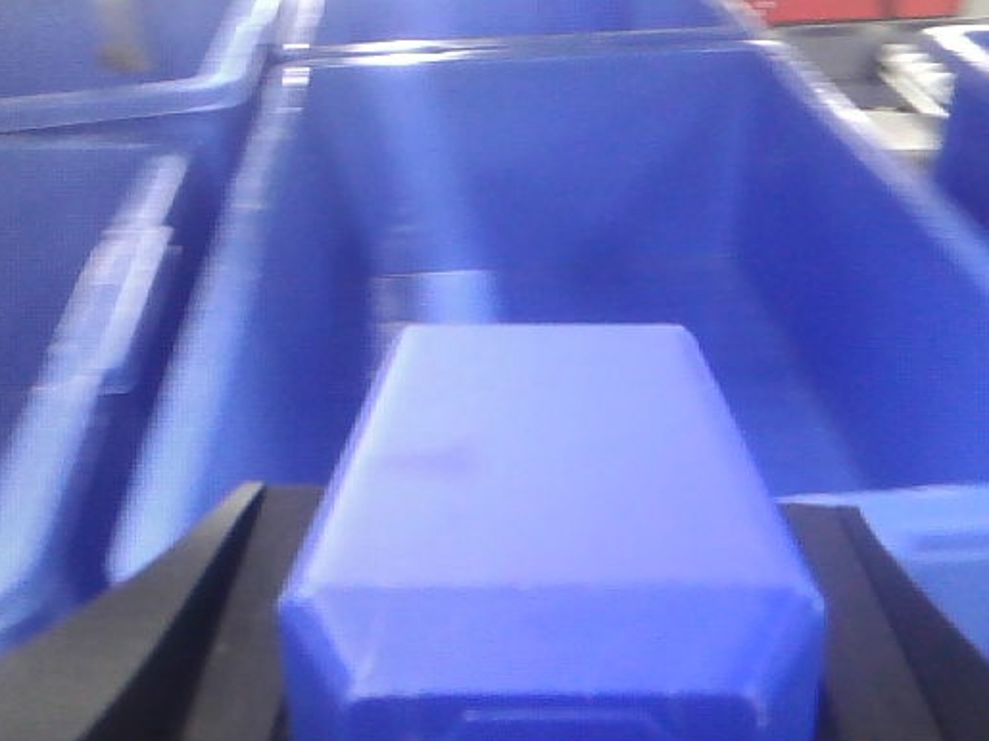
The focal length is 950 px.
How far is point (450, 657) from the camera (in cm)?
6.9
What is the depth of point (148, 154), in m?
0.55
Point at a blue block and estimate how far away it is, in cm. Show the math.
Location: (550, 597)
Endpoints: (287, 591), (815, 591)
Apparent size = 815 − 287 = 528 px
Real size ≈ 4.2 cm
Depth = focal length × real size ÷ apparent size = 950 × 4.2 ÷ 528 = 7.6 cm
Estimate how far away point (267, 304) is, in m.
0.44
